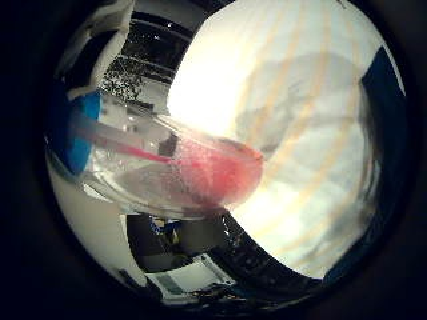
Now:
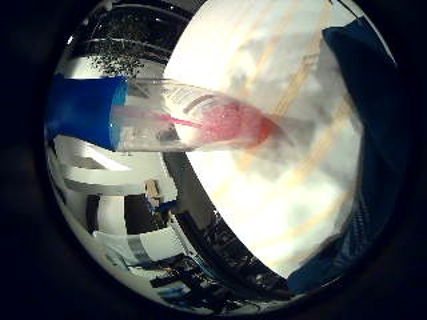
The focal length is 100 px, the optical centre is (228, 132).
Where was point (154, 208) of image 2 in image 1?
[158, 228]
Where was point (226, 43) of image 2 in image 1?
[251, 69]
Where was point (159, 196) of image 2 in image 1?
[164, 217]
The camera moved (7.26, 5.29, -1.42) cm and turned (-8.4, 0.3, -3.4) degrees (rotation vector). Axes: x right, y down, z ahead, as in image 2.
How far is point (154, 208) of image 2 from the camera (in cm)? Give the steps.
In image 1: (158, 228)
Lens distortion: too large to triangulate
Depth by eye ≈ 163.4 cm
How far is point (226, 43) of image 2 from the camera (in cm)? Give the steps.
In image 1: (251, 69)
Lens distortion: too large to triangulate
Depth by eye ≈ 20.7 cm
